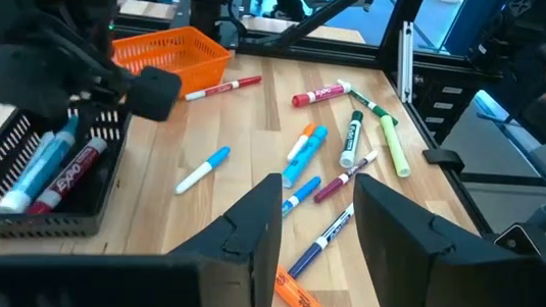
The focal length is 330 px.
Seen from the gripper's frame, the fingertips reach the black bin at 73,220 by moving 19.1 centimetres left, 10.7 centimetres down and 13.5 centimetres forward.
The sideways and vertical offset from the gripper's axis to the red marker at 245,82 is 8.4 centimetres left and 5.0 centimetres down.
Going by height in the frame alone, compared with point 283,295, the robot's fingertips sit higher.
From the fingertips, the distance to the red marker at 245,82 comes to 44.6 centimetres.
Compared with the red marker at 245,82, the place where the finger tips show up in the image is lower.
